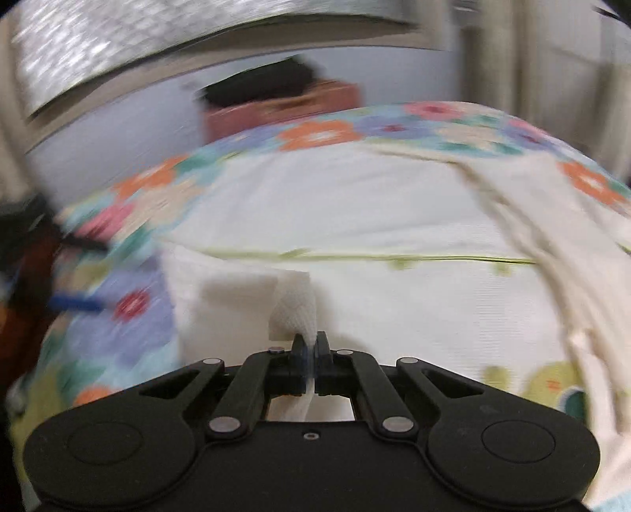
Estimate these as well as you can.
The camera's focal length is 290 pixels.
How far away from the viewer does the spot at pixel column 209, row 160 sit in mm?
547 mm.
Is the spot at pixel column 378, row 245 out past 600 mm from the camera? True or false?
False.
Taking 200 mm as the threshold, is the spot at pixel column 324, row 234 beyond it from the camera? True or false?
True.
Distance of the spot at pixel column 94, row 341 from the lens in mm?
255 mm.
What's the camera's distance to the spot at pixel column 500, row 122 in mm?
588 mm.
